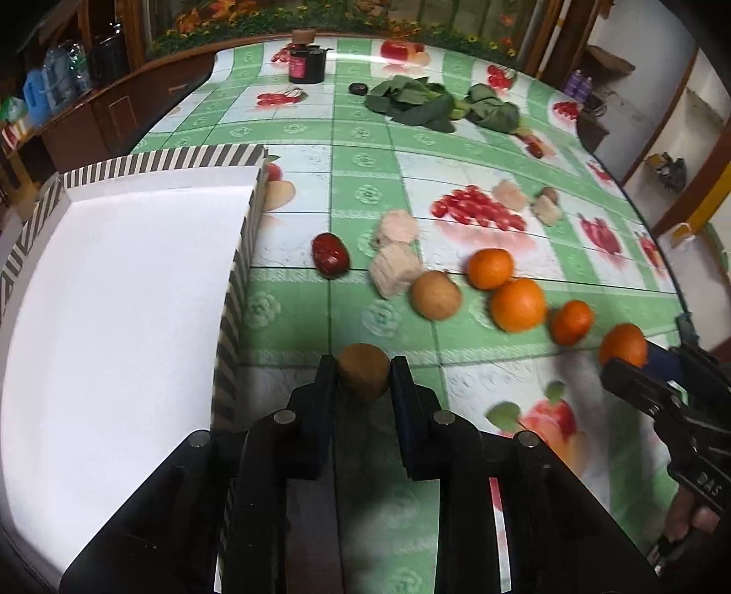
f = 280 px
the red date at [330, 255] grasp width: 0.020 meters.
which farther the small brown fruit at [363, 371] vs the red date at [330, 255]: The red date.
